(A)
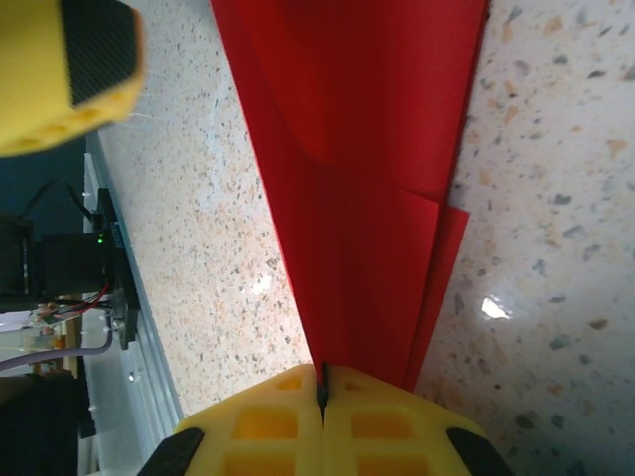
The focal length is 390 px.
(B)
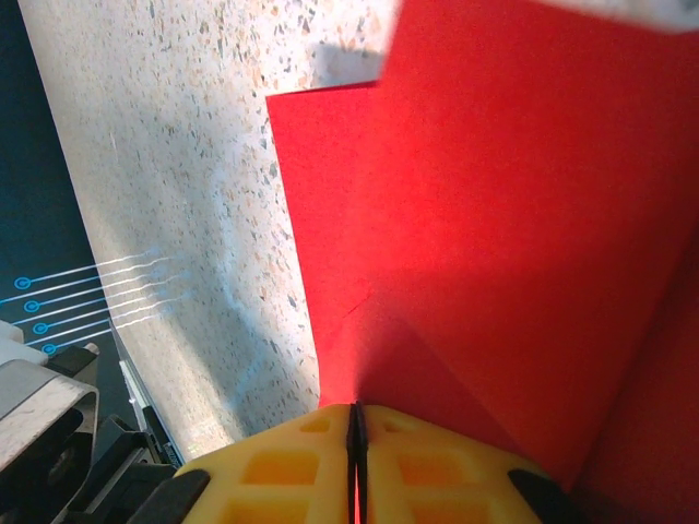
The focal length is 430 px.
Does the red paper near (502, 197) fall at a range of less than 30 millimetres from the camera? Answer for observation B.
no
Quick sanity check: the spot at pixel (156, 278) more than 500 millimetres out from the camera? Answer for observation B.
no
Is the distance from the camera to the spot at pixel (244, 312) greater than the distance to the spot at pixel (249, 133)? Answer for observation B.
yes
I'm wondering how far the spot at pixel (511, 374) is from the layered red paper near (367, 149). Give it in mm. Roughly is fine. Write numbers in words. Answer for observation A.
fifty-six millimetres
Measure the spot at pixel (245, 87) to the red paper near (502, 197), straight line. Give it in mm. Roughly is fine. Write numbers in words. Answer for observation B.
seventy-six millimetres
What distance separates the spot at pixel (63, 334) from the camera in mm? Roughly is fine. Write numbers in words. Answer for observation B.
six hundred thirty-two millimetres
